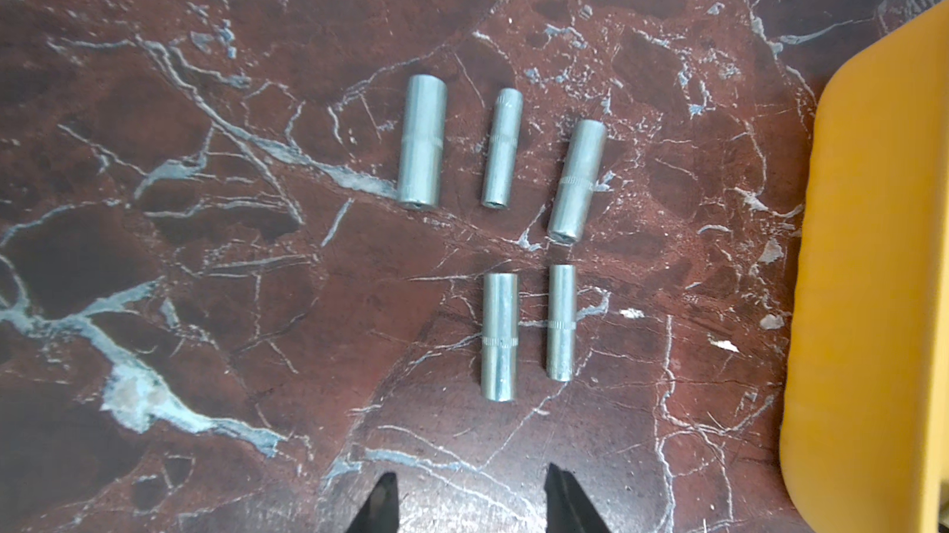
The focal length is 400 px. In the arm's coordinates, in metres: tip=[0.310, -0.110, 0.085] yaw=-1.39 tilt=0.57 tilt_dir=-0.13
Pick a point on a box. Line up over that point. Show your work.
Box: pixel (889, 279)
Going straight down, the gripper lands at: (441, 406)
Gap right in the image ≈ 0.159 m
Gap up in the image ≈ 0.047 m
Image right, in the arm's axes = (cos(yaw), sin(yaw)) = (cos(-1.39), sin(-1.39)) = (0.180, -0.984)
Image up, in the arm's axes = (-sin(yaw), cos(yaw)) = (0.984, 0.180)
Move = gap right × image right + gap up × image up = 0.159 × (0.180, -0.984) + 0.047 × (0.984, 0.180) = (0.075, -0.148) m
Goal = tip + move = (0.310, -0.110) + (0.075, -0.148) = (0.385, -0.258) m
Distance to move = √(0.075² + (-0.148)²) = 0.166 m
Lined up to begin with (within 0.02 m)? 0.166 ≥ 0.02, so no
